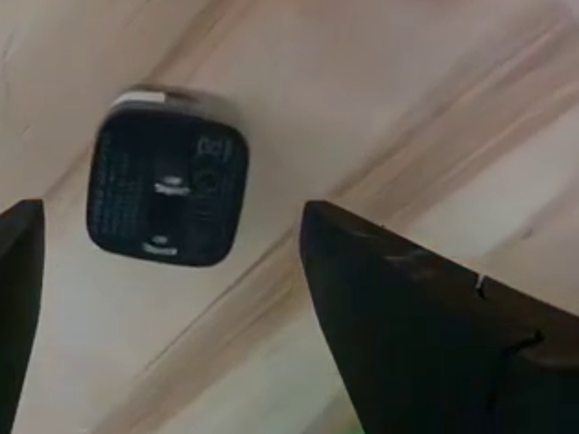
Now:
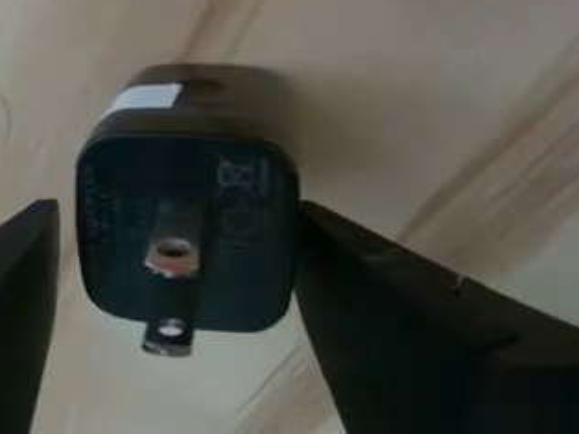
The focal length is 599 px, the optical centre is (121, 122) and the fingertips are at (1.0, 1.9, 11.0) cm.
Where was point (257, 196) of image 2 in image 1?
[220, 163]
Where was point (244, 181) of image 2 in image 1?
[214, 152]
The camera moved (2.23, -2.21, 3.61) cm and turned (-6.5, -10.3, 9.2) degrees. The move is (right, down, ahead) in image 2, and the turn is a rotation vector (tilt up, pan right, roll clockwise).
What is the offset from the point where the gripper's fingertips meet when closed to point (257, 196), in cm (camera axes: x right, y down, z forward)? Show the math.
In image 1: (220, 163)
Lens distortion: small
Corrected for the turn = (220, 163) rotated by (6.5, 10.3, -9.2) degrees = (335, 69)
Disparity in y = 69 − 196 = -127 px
Pixels from centre = 69 − 122 = -53 px
Depth = (focal length × move down − pixels from centre × move ahead) / disparity = (599 × (-2.21) − (-53) × 3.61) / (-127) = (-1323.79 − (-191.33)) / (-127) = -1132.46 / (-127) = 8.9 cm
Right of the camera = (x − centre x) × depth / focal length = (257 − 121) × 8.9 / 599 = 2.0 cm
Down from the camera = (y − centre y) × depth / focal length = (196 − 122) × 8.9 / 599 = 1.1 cm
Offset = (right, down, depth) − fingertips = (2.0, 1.1, 8.9) − (1.0, 1.9, 11.0) = (1.0, -0.8, -2.1) cm
Between the fingers? maybe
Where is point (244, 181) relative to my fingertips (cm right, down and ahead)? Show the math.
In image 1: (214, 152)
Lens distortion: small
Corrected for the turn = (214, 152) rotated by (6.5, 10.3, -9.2) degrees = (327, 59)
Disparity in y = 59 − 181 = -122 px
Pixels from centre = 59 − 122 = -63 px
Depth = (focal length × move down − pixels from centre × move ahead) / disparity = (599 × (-2.21) − (-63) × 3.61) / (-122) = (-1323.79 − (-227.43)) / (-122) = -1096.36 / (-122) = 9.0 cm
Right of the camera = (x − centre x) × depth / focal length = (244 − 121) × 9.0 / 599 = 1.8 cm
Down from the camera = (y − centre y) × depth / focal length = (181 − 122) × 9.0 / 599 = 0.9 cm
Offset = (right, down, depth) − fingertips = (1.8, 0.9, 9.0) − (1.0, 1.9, 11.0) = (0.8, -1.0, -2.0) cm
Between the fingers? maybe
